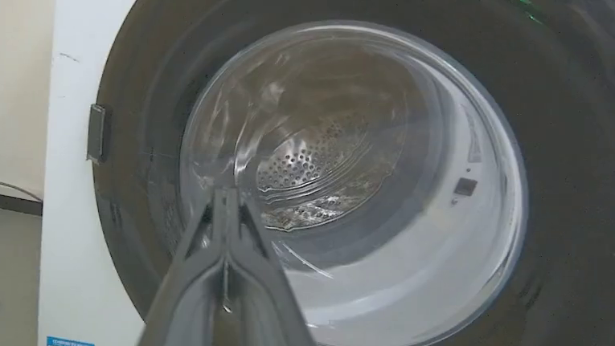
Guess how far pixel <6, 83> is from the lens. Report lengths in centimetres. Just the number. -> 85.2
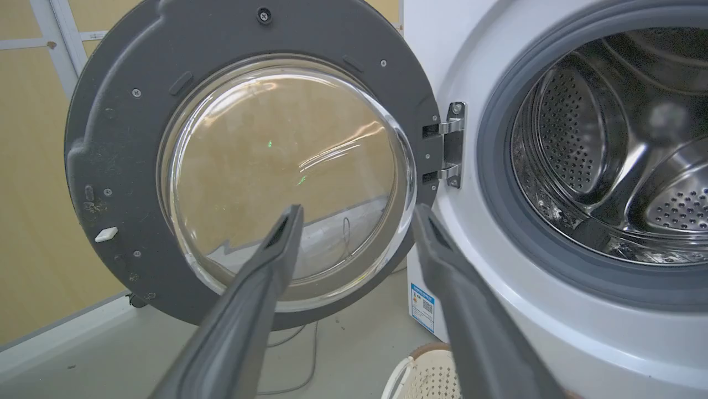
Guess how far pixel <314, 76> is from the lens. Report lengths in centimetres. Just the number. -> 31.1
